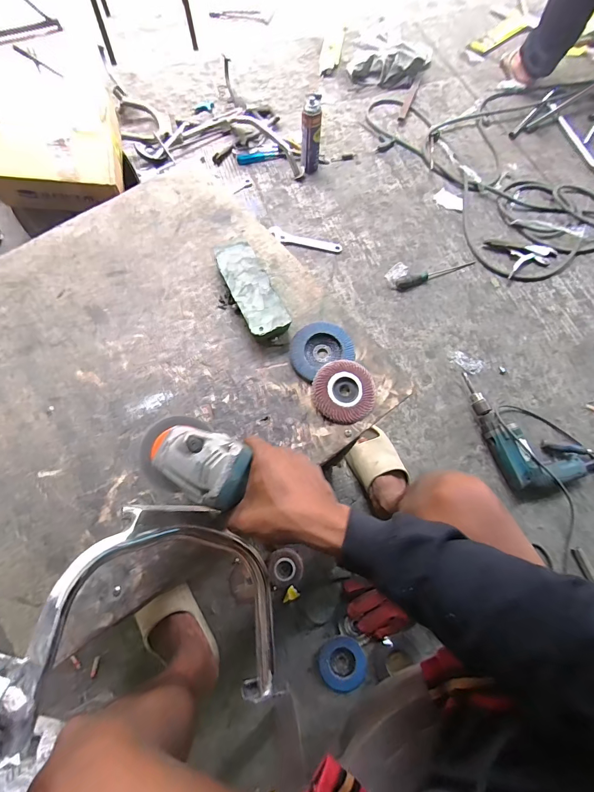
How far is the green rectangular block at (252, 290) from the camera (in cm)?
53.3
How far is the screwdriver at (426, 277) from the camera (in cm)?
107.6
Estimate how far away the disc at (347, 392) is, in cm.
49.1
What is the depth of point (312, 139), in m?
1.15
